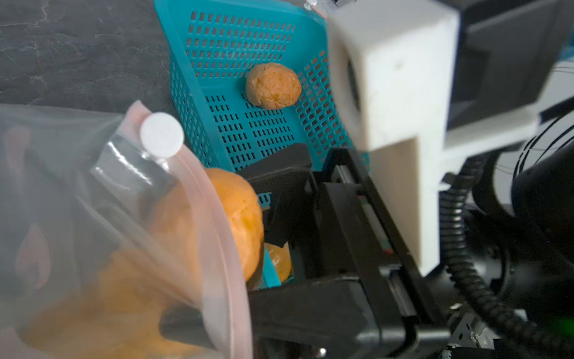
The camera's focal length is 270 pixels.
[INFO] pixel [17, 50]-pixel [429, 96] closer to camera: pixel [429, 96]
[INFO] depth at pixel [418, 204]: 9.3 cm
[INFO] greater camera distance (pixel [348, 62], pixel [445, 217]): pixel [445, 217]
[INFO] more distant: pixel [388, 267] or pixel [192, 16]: pixel [192, 16]
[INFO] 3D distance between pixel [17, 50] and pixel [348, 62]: 36.0 cm
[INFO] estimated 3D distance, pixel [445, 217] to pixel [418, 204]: 2.2 cm
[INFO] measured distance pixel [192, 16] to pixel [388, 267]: 31.0 cm
